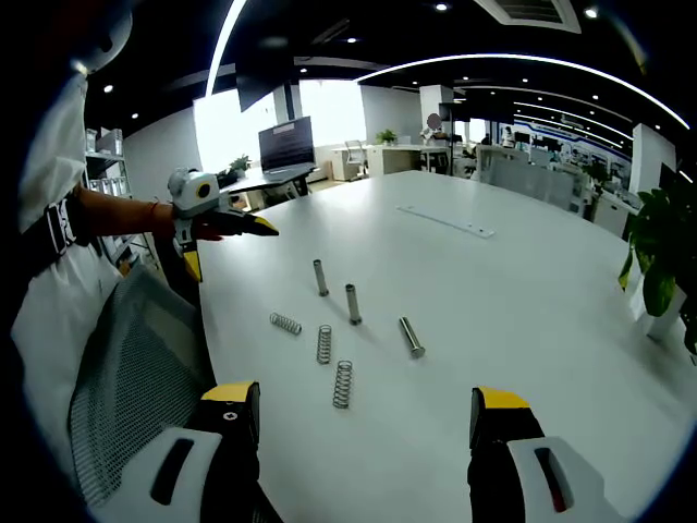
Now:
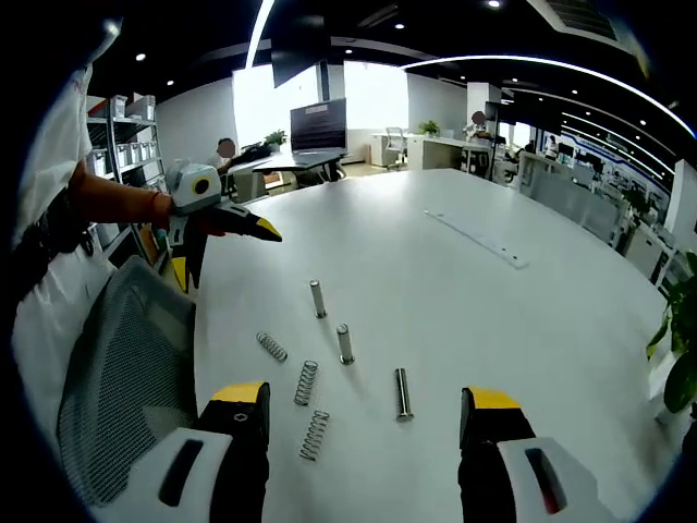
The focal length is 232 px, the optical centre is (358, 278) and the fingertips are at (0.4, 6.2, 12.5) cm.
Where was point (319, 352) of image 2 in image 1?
[330, 320]
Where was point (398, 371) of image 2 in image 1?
[401, 320]
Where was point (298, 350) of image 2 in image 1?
[310, 323]
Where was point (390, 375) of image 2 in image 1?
[395, 324]
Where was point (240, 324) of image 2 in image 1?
[248, 313]
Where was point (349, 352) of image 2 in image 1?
[356, 313]
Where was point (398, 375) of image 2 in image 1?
[401, 323]
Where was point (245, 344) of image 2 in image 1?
[256, 329]
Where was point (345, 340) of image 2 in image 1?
[353, 301]
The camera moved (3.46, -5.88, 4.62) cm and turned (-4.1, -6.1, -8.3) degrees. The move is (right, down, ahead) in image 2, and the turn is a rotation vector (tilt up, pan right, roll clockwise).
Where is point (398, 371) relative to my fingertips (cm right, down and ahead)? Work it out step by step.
Match in image 1: (401, 320)
Lens distortion: too large to triangulate
Depth ≈ 23.6 cm
Right of the camera ≈ 4.4 cm
Down from the camera ≈ 10.1 cm
From the fingertips = (right, down, depth) - fingertips = (4.4, 10.1, 23.6) - (0.4, 6.2, 12.5) = (4.0, 3.9, 11.1) cm
If I closed now, would that point be between the fingertips? no
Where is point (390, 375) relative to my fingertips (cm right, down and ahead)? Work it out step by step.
Match in image 1: (395, 324)
Lens distortion: too large to triangulate
Depth ≈ 24.0 cm
Right of the camera ≈ 3.5 cm
Down from the camera ≈ 10.7 cm
From the fingertips = (right, down, depth) - fingertips = (3.5, 10.7, 24.0) - (0.4, 6.2, 12.5) = (3.1, 4.5, 11.5) cm
If I closed now, would that point be between the fingertips? no
